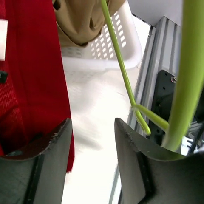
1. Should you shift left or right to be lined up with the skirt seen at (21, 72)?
left
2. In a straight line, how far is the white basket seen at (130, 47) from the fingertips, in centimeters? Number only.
13.0
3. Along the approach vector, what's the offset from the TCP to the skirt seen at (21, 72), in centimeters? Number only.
4.0
